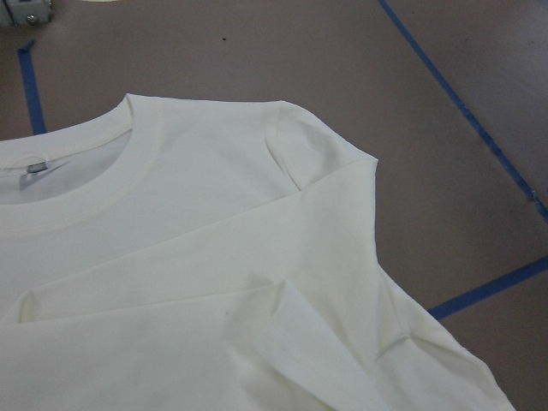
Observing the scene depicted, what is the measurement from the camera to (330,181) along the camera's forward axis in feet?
1.088

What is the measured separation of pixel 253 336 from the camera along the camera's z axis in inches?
10.69

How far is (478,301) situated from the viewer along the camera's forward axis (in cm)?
31.4

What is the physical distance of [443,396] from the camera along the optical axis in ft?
0.892

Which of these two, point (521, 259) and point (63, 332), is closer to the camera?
point (63, 332)

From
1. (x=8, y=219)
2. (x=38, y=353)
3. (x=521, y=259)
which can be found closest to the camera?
(x=38, y=353)

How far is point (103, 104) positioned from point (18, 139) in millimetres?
72

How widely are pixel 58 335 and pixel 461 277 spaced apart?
297 mm

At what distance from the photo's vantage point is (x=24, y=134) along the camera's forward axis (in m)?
0.322

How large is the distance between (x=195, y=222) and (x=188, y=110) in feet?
0.369

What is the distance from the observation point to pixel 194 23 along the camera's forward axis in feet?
1.371

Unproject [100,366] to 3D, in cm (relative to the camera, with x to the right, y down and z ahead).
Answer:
(-10.8, 9.9, 24.8)

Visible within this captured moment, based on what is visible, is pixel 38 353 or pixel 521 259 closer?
pixel 38 353

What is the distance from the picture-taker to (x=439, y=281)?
1.042 feet

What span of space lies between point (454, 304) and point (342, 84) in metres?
0.236

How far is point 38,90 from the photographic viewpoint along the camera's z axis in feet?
1.131

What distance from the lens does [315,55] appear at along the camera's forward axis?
0.424m

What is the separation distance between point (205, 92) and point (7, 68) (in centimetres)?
17.4

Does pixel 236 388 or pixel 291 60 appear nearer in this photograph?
pixel 236 388

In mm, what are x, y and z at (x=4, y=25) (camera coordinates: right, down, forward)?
(-248, -168, 362)

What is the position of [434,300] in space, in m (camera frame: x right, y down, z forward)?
(0.124, 0.072, 0.309)

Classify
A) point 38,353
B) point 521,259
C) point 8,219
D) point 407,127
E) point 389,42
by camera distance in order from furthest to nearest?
point 389,42 > point 407,127 > point 521,259 > point 8,219 > point 38,353

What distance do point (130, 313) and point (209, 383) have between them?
0.228 ft
